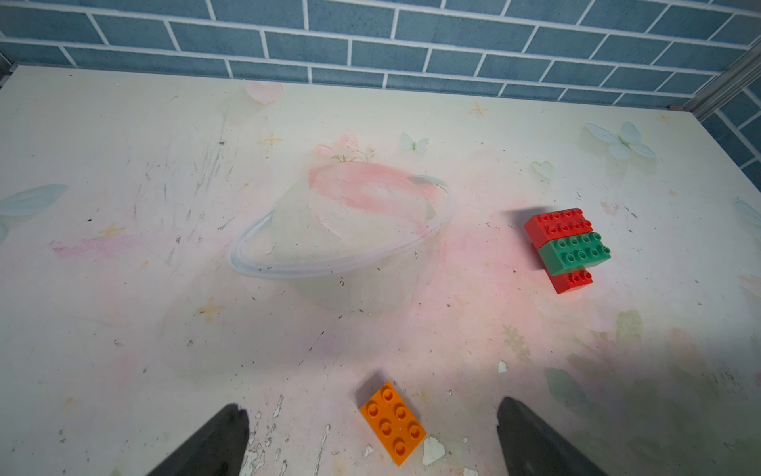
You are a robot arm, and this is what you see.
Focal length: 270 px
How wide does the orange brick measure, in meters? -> 0.031
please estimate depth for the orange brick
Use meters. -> 0.211
